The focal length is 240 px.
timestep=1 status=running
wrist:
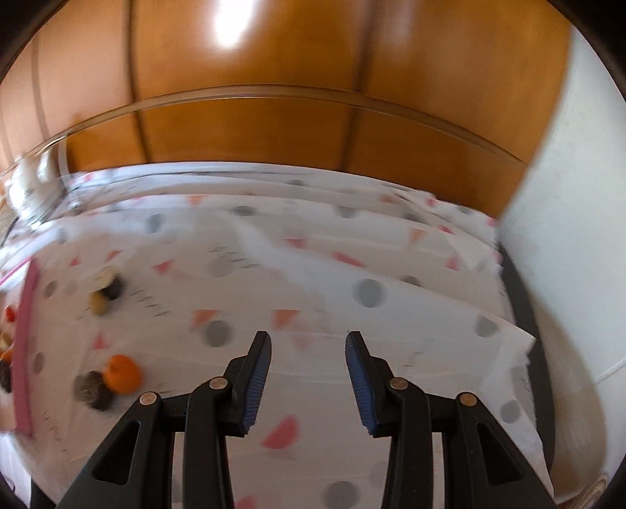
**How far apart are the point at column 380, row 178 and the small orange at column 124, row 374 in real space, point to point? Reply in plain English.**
The estimated distance from the small orange at column 124, row 374 to the point at column 380, row 178 is 45.9 cm.

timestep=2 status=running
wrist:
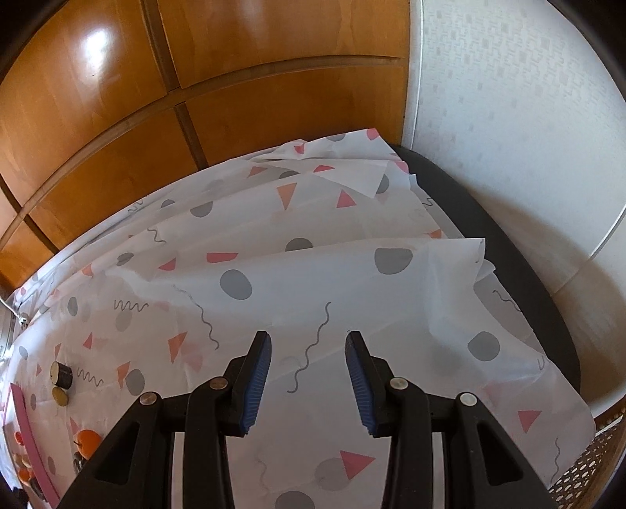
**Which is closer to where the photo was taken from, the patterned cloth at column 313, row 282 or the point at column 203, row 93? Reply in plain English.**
Between the patterned cloth at column 313, row 282 and the point at column 203, row 93, the one more in the foreground is the patterned cloth at column 313, row 282.

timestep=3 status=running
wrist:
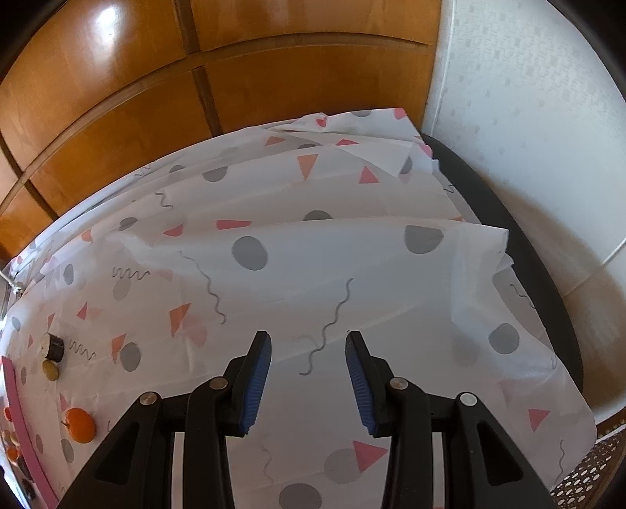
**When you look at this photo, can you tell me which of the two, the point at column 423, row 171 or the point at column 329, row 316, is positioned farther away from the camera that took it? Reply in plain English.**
When the point at column 423, row 171 and the point at column 329, row 316 are compared by camera distance, the farther is the point at column 423, row 171.

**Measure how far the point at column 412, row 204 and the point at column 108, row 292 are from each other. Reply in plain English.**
The direct distance between the point at column 412, row 204 and the point at column 108, row 292 works out to 37.6 cm.

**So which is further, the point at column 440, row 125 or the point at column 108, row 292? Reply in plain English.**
Comparing the point at column 440, row 125 with the point at column 108, row 292, the object at greater depth is the point at column 440, row 125.

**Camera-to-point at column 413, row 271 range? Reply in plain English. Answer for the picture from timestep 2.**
Judging by eye, the point at column 413, row 271 is 17.8 cm from the camera.

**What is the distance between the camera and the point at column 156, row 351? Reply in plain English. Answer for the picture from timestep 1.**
In camera coordinates, the point at column 156, row 351 has a depth of 20.3 cm.

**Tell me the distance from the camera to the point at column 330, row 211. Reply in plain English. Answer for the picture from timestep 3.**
The camera is separated from the point at column 330, row 211 by 24.6 cm.

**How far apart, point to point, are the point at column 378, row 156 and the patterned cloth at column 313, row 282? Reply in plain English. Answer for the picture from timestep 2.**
The vector from the point at column 378, row 156 to the patterned cloth at column 313, row 282 has a length of 21.0 cm.

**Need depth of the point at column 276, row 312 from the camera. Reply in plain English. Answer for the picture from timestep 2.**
In camera coordinates, the point at column 276, row 312 has a depth of 21.2 cm.

